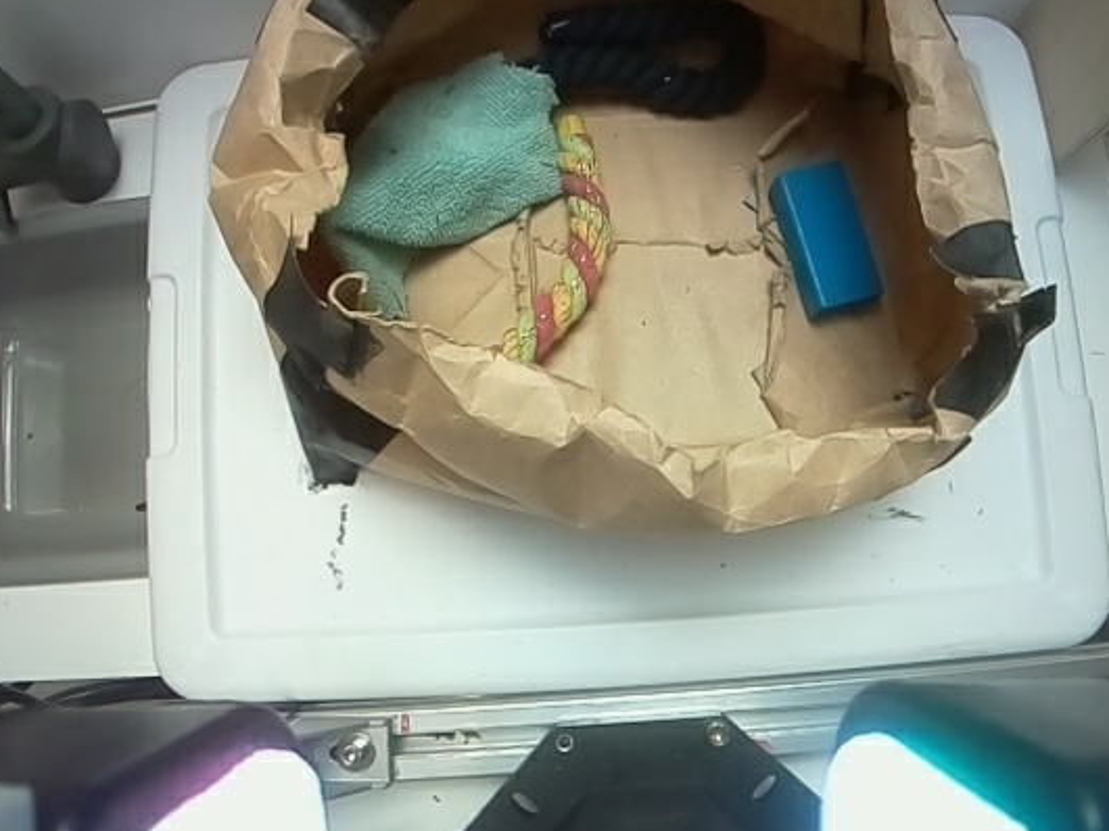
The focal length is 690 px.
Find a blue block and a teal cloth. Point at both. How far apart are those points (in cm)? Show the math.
Blue block: at (828, 239), depth ≈ 28.6 cm
Teal cloth: at (443, 170), depth ≈ 27.7 cm
Difference in the image plane ≈ 16.3 cm
Depth difference = 28.6 - 27.7 = 0.9 cm
Distance = √(difference in the image plane² + depth difference²) = √(16.3² + 0.9²) = 16.3 cm
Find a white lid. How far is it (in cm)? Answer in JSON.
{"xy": [629, 589], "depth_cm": 29.1}
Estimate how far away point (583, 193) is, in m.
0.293
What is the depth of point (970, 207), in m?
0.196
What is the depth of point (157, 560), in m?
0.292
